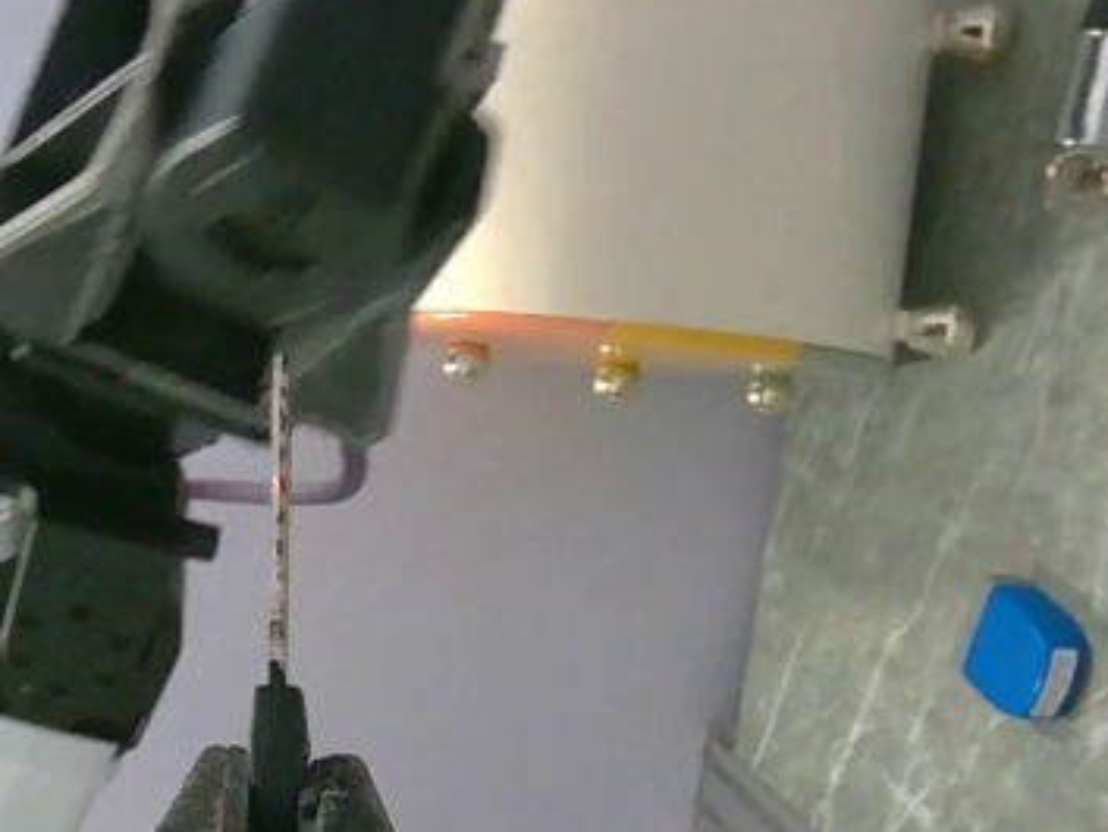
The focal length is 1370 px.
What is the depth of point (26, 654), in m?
0.358
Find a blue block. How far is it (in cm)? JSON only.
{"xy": [1034, 651], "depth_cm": 51.0}
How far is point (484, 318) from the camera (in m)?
0.557
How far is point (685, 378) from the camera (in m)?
0.779
